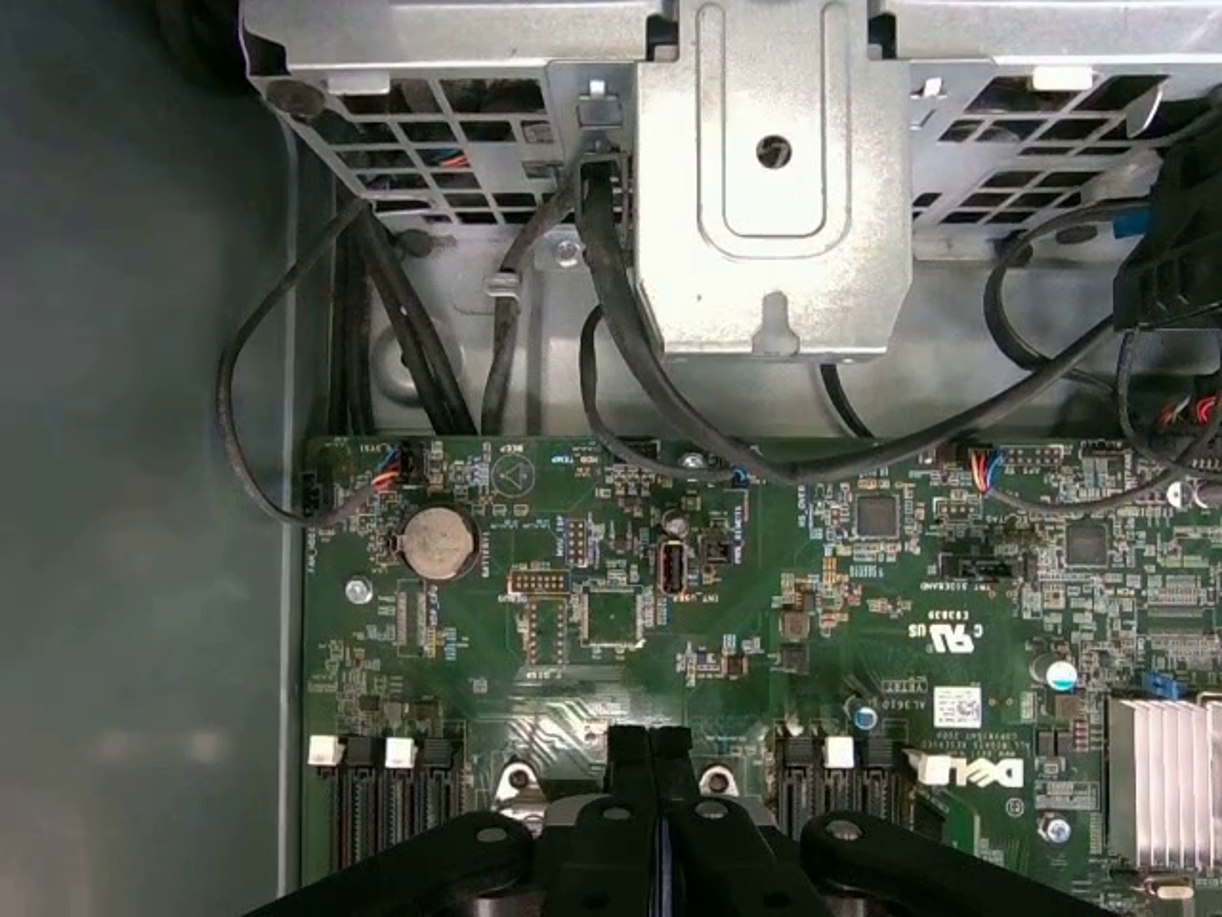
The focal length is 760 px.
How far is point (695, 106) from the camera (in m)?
0.134
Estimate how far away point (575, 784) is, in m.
0.211
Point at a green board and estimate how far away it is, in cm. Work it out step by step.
Pixel: (888, 591)
Edge pixels: (307, 594), (1135, 694)
Span in the image = sqrt((1135 - 307)**2 + (694 - 594)**2) = 834 px
Actual span ~ 23.4 cm
Distance = focal length * actual span / span in the image = 760 * 23.4 / 834 = 21.3 cm
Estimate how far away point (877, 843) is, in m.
0.103
